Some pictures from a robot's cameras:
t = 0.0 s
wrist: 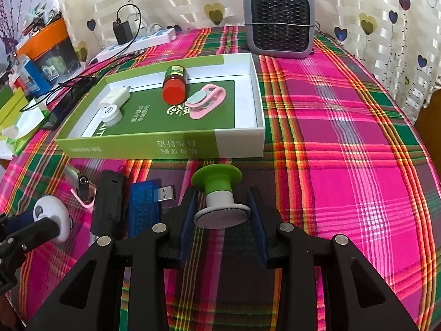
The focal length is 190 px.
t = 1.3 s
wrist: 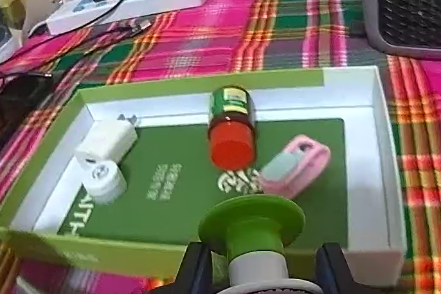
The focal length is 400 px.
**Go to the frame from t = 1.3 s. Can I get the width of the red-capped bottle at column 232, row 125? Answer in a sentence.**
The estimated width of the red-capped bottle at column 232, row 125 is 3.0 centimeters.

